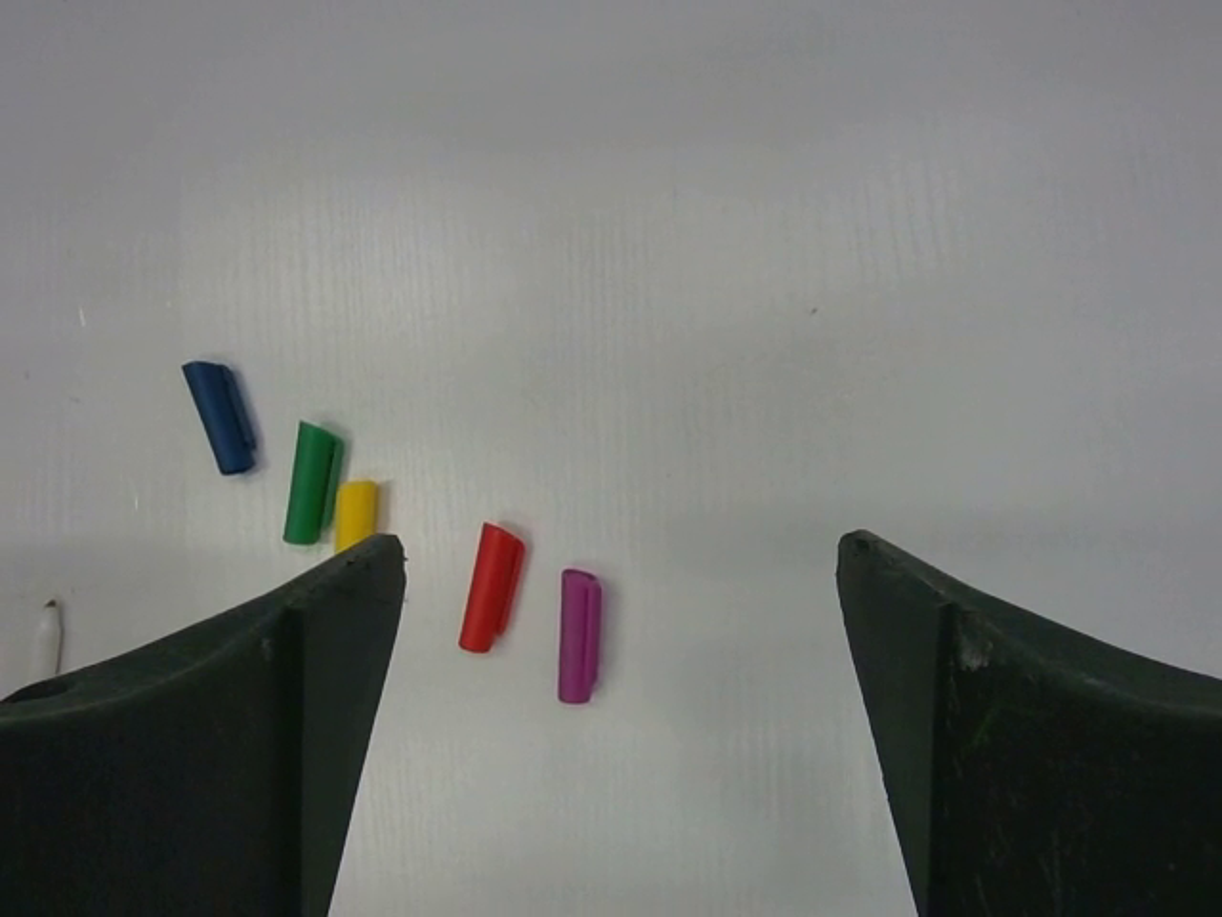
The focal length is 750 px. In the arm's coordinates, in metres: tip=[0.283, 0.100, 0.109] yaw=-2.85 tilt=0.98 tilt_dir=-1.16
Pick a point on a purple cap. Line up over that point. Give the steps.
Purple cap: pixel (579, 587)
Spot straight below the gripper: (671, 540)
Gap right in the picture: about -0.028 m
Gap up in the picture: about -0.014 m
Picture right, in the arm's axes = (cos(yaw), sin(yaw)) = (cos(-2.85), sin(-2.85)) = (-0.958, -0.287)
Picture up, in the arm's axes = (-sin(yaw), cos(yaw)) = (0.287, -0.958)
Move = gap right * picture right + gap up * picture up = -0.028 * (-0.958, -0.287) + (-0.014) * (0.287, -0.958) = (0.023, 0.021) m
Goal = tip + move = (0.283, 0.100) + (0.023, 0.021) = (0.306, 0.121) m
Length of the move = sqrt(0.023^2 + 0.021^2) = 0.031 m
Lined up to begin with (within 0.02 m)? 0.031 >= 0.02, so no
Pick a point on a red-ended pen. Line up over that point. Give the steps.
Red-ended pen: pixel (499, 562)
Spot straight below the gripper: (671, 540)
Gap right in the picture: about -0.055 m
Gap up in the picture: about -0.007 m
Picture right, in the arm's axes = (cos(yaw), sin(yaw)) = (cos(-2.85), sin(-2.85)) = (-0.958, -0.287)
Picture up, in the arm's axes = (-sin(yaw), cos(yaw)) = (0.287, -0.958)
Move = gap right * picture right + gap up * picture up = -0.055 * (-0.958, -0.287) + (-0.007) * (0.287, -0.958) = (0.051, 0.022) m
Goal = tip + move = (0.283, 0.100) + (0.051, 0.022) = (0.334, 0.122) m
Length of the move = sqrt(0.051^2 + 0.022^2) = 0.056 m
Lined up to begin with (within 0.02 m)? 0.056 >= 0.02, so no
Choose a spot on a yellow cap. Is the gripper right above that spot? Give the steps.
Yellow cap: pixel (358, 495)
Spot straight below the gripper: (671, 540)
Gap right in the picture: about -0.104 m
Gap up in the picture: about 0.015 m
Picture right, in the arm's axes = (cos(yaw), sin(yaw)) = (cos(-2.85), sin(-2.85)) = (-0.958, -0.287)
Picture up, in the arm's axes = (-sin(yaw), cos(yaw)) = (0.287, -0.958)
Move = gap right * picture right + gap up * picture up = -0.104 * (-0.958, -0.287) + 0.015 * (0.287, -0.958) = (0.104, 0.015) m
Goal = tip + move = (0.283, 0.100) + (0.104, 0.015) = (0.387, 0.115) m
Length of the move = sqrt(0.104^2 + 0.015^2) = 0.105 m
Lined up (within 0.02 m)? 0.105 >= 0.02, so no
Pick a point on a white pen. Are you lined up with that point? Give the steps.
White pen: pixel (48, 639)
Spot straight below the gripper: (671, 540)
Gap right in the picture: about -0.230 m
Gap up in the picture: about -0.036 m
Picture right, in the arm's axes = (cos(yaw), sin(yaw)) = (cos(-2.85), sin(-2.85)) = (-0.958, -0.287)
Picture up, in the arm's axes = (-sin(yaw), cos(yaw)) = (0.287, -0.958)
Move = gap right * picture right + gap up * picture up = -0.230 * (-0.958, -0.287) + (-0.036) * (0.287, -0.958) = (0.210, 0.100) m
Goal = tip + move = (0.283, 0.100) + (0.210, 0.100) = (0.493, 0.200) m
Length of the move = sqrt(0.210^2 + 0.100^2) = 0.233 m
Lined up (within 0.02 m)? 0.233 >= 0.02, so no
